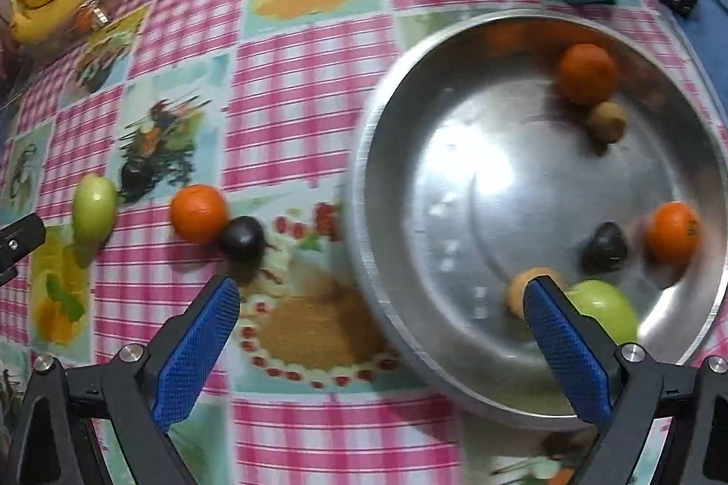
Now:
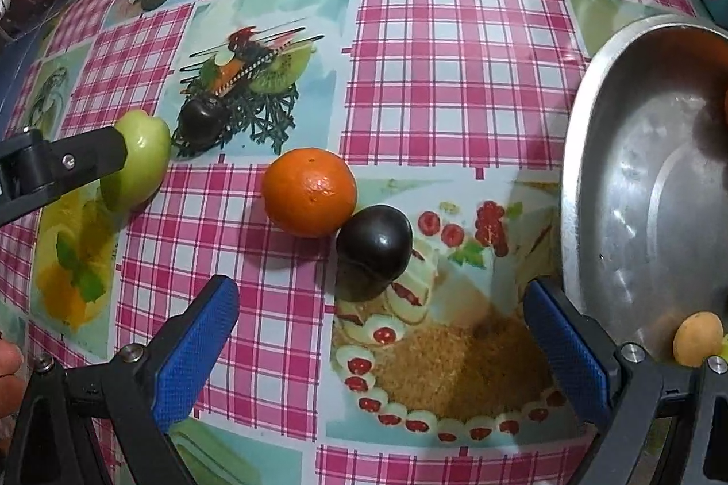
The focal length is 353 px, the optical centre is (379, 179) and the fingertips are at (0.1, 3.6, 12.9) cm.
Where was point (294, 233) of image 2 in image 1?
[189, 240]
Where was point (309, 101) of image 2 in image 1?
[202, 151]
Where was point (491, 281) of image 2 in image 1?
[329, 260]
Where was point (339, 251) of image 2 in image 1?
[218, 249]
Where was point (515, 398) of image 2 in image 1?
[364, 351]
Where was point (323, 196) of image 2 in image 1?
[200, 214]
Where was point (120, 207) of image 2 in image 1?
[90, 246]
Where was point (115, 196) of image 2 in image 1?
[85, 239]
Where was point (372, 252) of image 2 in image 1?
[236, 248]
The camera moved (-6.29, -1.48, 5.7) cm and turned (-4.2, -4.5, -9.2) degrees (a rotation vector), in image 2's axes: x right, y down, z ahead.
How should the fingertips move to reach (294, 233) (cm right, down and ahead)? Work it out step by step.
Match in image 1: (189, 240)
Lens distortion: too large to triangulate
Estimated depth ≈ 12.6 cm
Right of the camera = (x − centre x) × depth ÷ focal length = (294 − 379) × 12.6 ÷ 353 = -3.0 cm
Down from the camera = (y − centre y) × depth ÷ focal length = (233 − 179) × 12.6 ÷ 353 = 1.9 cm
Offset = (right, down, depth) − fingertips = (-3.0, 1.9, 12.6) − (0.1, 3.6, 12.9) = (-3.1, -1.7, -0.3) cm
If I closed now, would that point be between the fingertips? maybe
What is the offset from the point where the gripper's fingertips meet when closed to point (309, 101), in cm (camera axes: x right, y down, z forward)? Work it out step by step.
Match in image 1: (202, 151)
Lens distortion: too large to triangulate
Estimated depth ≈ 16.8 cm
Right of the camera = (x − centre x) × depth ÷ focal length = (309 − 379) × 16.8 ÷ 353 = -3.3 cm
Down from the camera = (y − centre y) × depth ÷ focal length = (101 − 179) × 16.8 ÷ 353 = -3.7 cm
Offset = (right, down, depth) − fingertips = (-3.3, -3.7, 16.8) − (0.1, 3.6, 12.9) = (-3.4, -7.3, 3.9) cm
If I closed now, would that point be between the fingertips? no
